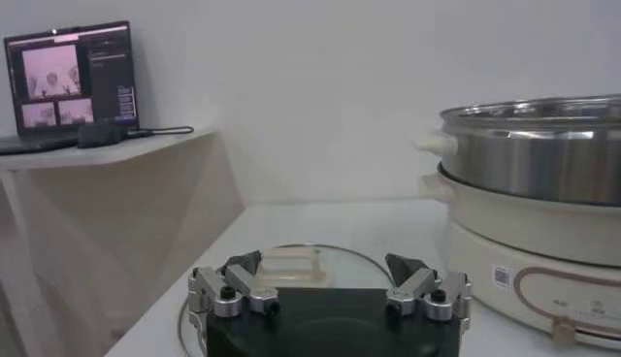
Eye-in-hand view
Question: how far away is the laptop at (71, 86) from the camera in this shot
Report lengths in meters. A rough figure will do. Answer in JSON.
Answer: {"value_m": 0.76}

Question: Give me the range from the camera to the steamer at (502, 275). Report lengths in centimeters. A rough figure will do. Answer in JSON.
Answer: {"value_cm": 34}

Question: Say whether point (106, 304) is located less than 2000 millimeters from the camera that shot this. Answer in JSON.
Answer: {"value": true}

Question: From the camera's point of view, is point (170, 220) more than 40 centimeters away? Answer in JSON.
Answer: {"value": true}

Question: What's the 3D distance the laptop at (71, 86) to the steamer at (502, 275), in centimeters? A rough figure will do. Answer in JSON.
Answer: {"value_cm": 95}

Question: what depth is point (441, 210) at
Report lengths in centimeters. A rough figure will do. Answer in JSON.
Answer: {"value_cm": 65}

